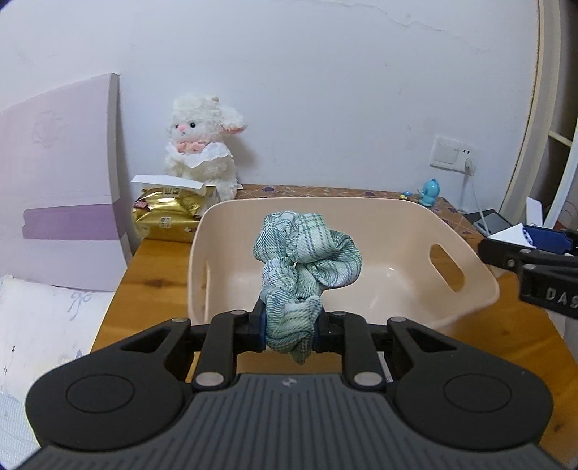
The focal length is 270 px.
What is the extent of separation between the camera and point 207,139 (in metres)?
0.460

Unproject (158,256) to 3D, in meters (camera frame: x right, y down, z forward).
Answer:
(-0.211, 0.034, 0.393)

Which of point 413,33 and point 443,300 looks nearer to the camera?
point 443,300

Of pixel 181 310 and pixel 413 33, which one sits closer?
pixel 181 310

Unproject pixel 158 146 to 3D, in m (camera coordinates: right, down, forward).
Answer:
(-0.307, -0.206, 0.549)

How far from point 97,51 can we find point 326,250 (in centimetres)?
67.5

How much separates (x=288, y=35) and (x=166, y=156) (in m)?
0.351

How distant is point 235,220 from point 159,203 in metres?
0.181

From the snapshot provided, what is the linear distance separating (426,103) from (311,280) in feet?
2.092

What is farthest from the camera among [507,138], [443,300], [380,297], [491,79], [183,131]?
[507,138]

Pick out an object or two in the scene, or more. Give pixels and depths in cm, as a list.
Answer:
- green plaid scrunchie (306, 253): 12.9 cm
- peach plastic basket (470, 275): 25.9 cm
- wooden worktop (159, 275): 36.0 cm
- wall socket (451, 152): 62.7 cm
- white plush lamb (202, 145): 45.9 cm
- gold foil packet (167, 213): 40.9 cm

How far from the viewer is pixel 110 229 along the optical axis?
0.527 meters

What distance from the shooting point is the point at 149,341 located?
3.13 inches

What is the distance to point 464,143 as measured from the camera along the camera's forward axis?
61.8 centimetres

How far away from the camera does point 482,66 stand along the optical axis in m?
0.484

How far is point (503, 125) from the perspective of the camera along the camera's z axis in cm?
58.5

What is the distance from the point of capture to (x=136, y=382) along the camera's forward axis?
0.170ft

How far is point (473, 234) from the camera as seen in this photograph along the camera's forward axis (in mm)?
536
